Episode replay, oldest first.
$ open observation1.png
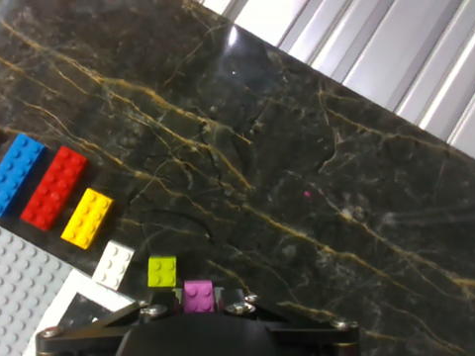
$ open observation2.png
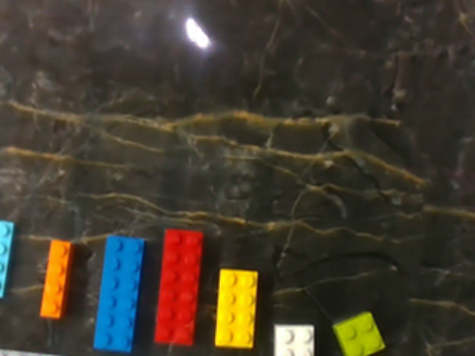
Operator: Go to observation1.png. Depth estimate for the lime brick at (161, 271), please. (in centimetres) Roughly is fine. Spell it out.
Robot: Twenty-six centimetres.
